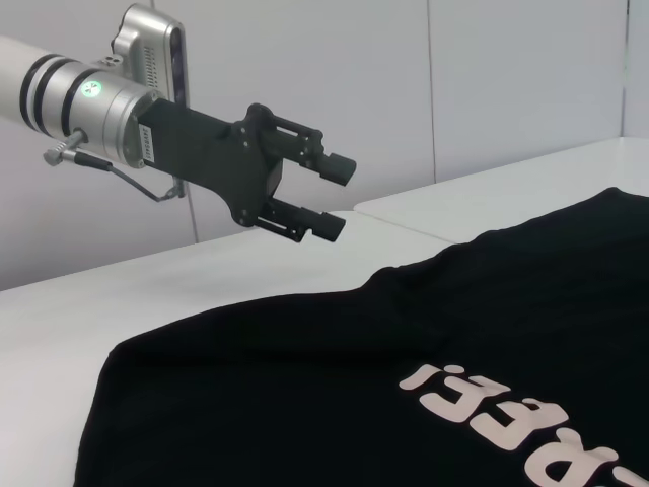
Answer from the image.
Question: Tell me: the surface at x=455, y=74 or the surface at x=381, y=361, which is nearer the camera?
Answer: The surface at x=381, y=361.

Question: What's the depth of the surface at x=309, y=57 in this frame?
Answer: Roughly 85.2 cm.

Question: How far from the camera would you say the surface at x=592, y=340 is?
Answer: Roughly 44.1 cm.

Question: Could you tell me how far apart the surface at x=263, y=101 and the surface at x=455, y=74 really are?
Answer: Roughly 31.8 cm.

